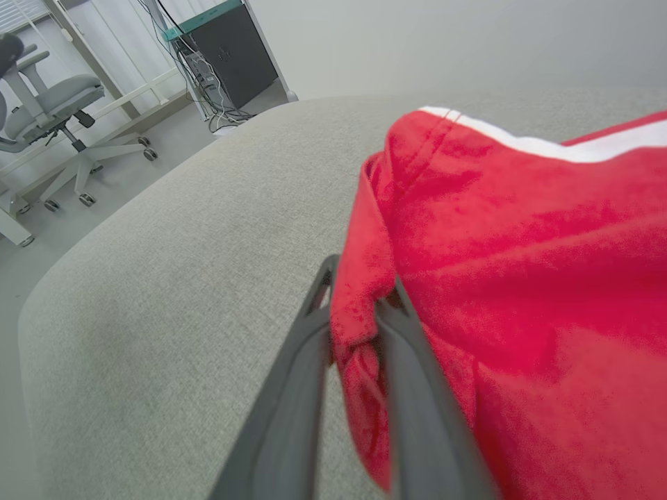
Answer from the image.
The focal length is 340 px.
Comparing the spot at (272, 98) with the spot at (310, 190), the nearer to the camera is the spot at (310, 190).
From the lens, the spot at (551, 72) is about fifty-one centimetres away.
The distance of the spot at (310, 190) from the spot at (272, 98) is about one hundred ninety-five centimetres.
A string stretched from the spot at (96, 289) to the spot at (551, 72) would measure sixty-eight centimetres.
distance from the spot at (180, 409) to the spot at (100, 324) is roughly thirteen centimetres
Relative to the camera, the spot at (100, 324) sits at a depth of twenty-seven centimetres.
